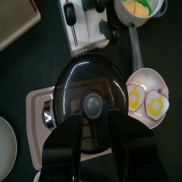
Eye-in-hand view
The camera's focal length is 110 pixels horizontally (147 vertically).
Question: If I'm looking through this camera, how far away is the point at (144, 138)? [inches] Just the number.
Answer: 2.8

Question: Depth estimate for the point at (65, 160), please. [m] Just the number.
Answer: 0.070

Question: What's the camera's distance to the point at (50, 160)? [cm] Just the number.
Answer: 6.9

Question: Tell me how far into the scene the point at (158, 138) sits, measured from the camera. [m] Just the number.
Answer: 0.334

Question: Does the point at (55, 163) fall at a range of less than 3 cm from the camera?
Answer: Nope

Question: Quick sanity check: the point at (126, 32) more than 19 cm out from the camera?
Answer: Yep

